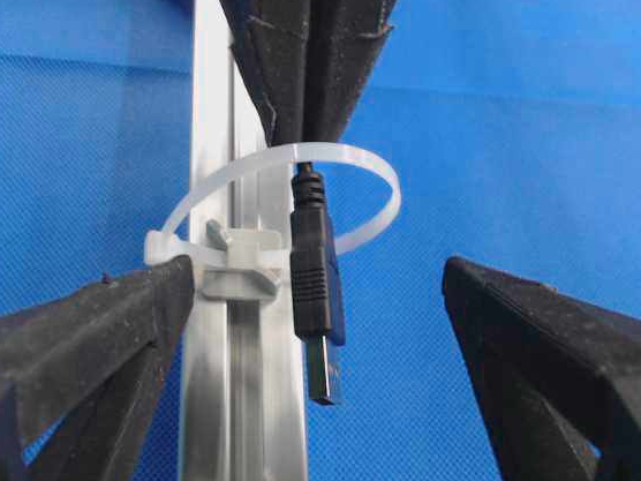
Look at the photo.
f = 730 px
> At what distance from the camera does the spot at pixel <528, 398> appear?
about 0.12m
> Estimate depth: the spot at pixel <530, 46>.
about 0.29m
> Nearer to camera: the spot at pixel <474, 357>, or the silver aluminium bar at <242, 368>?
the spot at pixel <474, 357>
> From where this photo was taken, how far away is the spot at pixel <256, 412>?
about 0.18m
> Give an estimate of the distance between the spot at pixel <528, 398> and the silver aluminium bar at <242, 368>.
about 0.08m
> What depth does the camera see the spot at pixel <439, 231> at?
about 0.24m
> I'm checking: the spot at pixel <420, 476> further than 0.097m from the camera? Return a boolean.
true
